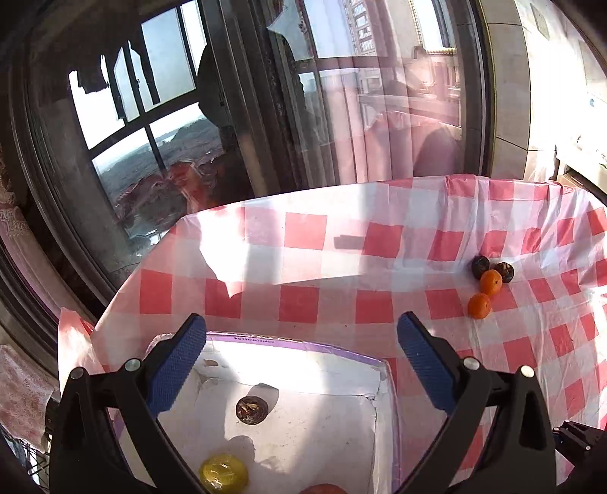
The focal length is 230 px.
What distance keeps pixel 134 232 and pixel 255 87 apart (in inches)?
63.56

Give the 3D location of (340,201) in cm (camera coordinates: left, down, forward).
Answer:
(-4.7, -6.1, 28.9)

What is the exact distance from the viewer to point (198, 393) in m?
0.26

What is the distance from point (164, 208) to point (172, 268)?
1.40m

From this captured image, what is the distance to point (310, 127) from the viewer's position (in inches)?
18.84

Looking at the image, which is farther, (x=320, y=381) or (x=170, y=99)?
(x=170, y=99)

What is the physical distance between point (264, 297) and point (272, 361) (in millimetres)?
127

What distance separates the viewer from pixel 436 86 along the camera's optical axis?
38.8 cm

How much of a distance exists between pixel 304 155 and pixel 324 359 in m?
0.31

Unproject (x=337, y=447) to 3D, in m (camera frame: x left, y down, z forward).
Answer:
(-0.038, 0.214, 0.185)

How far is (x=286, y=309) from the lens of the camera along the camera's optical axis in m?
0.33

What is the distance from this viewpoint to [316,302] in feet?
1.09

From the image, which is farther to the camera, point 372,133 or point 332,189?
point 372,133

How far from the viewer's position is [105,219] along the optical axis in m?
1.45

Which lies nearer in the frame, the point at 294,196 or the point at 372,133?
the point at 294,196

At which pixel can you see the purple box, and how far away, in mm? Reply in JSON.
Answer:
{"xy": [304, 380], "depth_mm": 225}

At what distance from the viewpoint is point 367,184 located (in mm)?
274

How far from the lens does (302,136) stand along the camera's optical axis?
350mm
